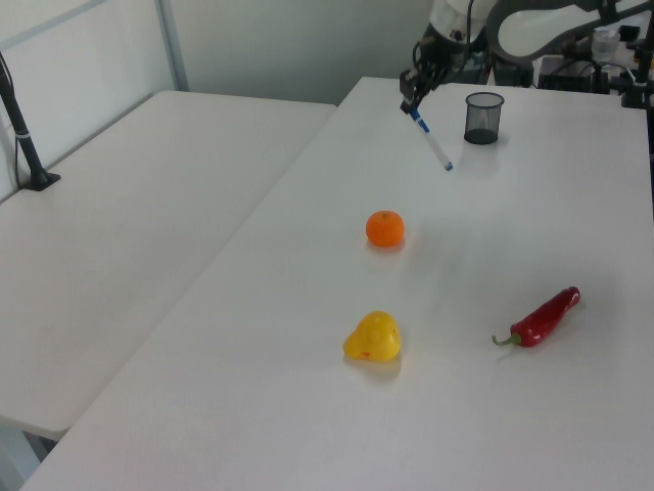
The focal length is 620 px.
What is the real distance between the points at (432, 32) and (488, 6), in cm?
10.0
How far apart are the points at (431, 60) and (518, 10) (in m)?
0.209
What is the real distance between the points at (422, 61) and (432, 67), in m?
0.027
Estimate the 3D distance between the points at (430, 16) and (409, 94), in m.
0.138
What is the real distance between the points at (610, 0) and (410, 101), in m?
0.395
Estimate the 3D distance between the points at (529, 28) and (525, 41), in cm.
1.9
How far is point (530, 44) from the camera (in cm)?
87.7
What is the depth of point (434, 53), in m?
1.039
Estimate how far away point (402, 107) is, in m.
1.160
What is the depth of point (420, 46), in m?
1.060
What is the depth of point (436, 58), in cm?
104.4
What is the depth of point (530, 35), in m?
0.868
